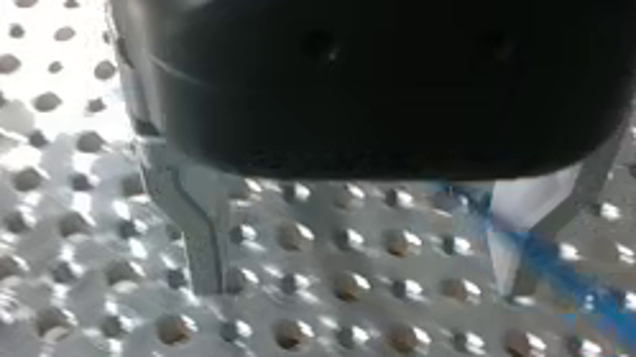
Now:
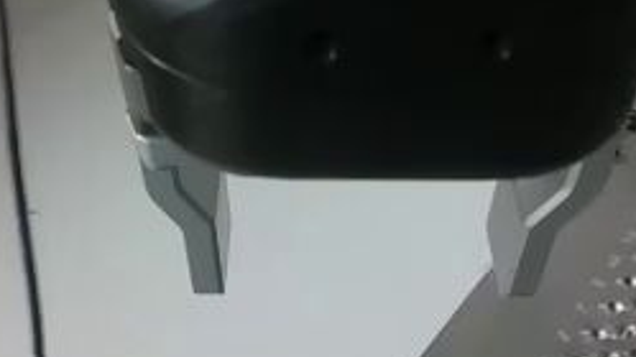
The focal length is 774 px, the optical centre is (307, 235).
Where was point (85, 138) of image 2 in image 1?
out of view
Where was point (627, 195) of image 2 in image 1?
out of view
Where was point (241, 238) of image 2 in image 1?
out of view
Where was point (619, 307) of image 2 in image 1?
out of view
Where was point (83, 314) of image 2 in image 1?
out of view
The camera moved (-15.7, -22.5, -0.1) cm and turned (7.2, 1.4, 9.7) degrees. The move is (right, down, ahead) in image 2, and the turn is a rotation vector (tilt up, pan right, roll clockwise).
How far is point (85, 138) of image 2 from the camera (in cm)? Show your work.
Match in image 1: out of view, so can't triangulate
Depth by eye ~ 48.7 cm
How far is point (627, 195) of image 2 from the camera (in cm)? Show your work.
Match in image 1: out of view, so can't triangulate
Depth by eye ~ 44.2 cm
